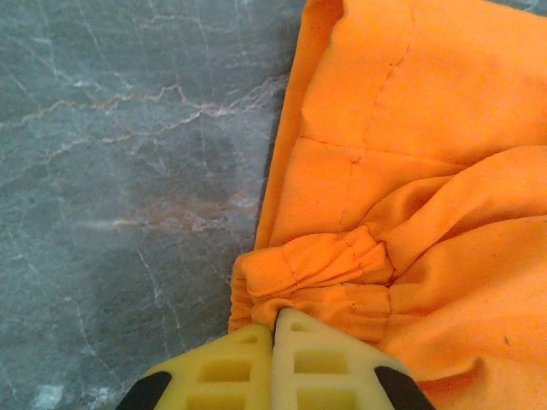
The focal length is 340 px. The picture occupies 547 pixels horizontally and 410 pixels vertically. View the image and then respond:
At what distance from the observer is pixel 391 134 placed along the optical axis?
0.10m

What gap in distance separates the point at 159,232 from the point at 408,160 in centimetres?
7.9

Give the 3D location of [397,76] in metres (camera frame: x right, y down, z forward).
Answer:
(0.038, -0.038, 0.098)

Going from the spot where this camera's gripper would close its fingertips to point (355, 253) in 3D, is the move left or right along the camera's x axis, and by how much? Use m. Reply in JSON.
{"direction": "right", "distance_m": 0.024}

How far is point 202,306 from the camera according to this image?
10.3cm

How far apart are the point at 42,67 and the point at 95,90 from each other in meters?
0.01

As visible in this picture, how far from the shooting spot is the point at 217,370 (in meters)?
0.07

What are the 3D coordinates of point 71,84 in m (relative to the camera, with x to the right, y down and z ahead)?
(-0.053, -0.032, 0.089)

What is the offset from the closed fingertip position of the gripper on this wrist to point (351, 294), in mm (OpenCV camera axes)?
(23, -9, 3)

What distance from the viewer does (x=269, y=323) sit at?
8.6cm

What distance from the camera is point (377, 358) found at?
6.7 centimetres

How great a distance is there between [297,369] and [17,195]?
0.08 meters

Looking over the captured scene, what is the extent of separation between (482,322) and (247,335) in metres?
0.07

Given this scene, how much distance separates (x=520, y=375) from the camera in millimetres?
97

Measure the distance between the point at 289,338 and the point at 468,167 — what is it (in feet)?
0.26

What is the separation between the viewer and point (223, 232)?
0.335ft

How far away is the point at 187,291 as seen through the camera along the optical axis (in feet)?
0.33

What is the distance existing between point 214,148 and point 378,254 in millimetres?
58

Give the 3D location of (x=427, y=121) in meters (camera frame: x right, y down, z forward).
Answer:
(0.049, -0.026, 0.103)

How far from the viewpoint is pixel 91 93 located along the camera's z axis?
90 millimetres

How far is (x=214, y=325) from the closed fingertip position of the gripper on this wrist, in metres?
0.02
